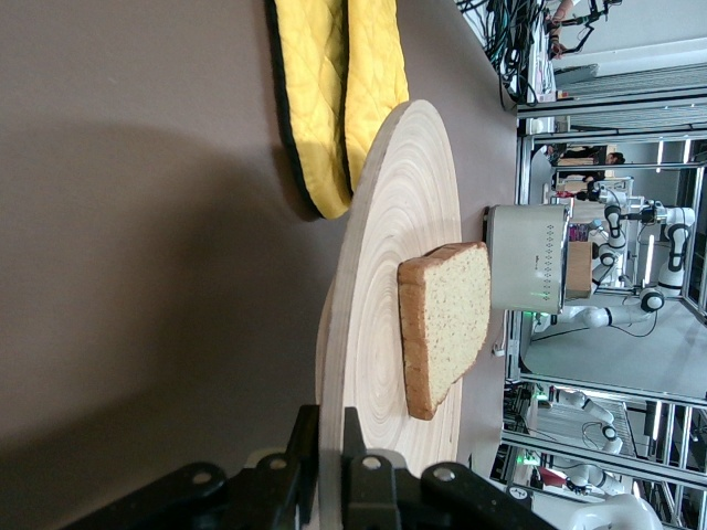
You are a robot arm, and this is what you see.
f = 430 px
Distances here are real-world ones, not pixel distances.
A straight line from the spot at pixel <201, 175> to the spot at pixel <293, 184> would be 9 cm long.
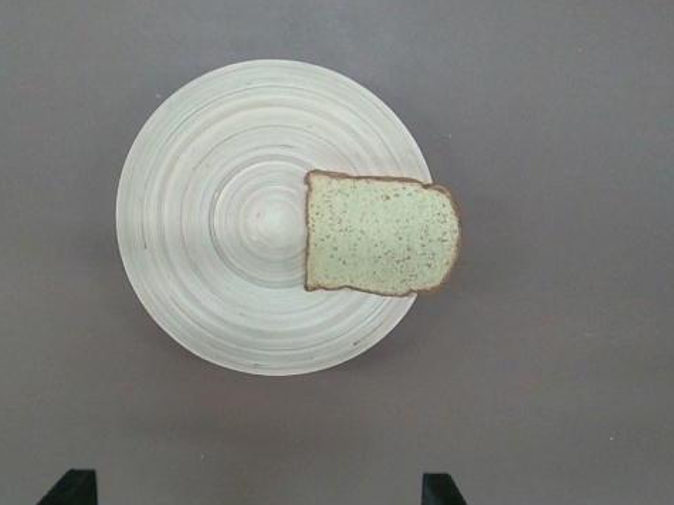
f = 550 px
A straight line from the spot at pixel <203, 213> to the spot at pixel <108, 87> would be 15 cm long.
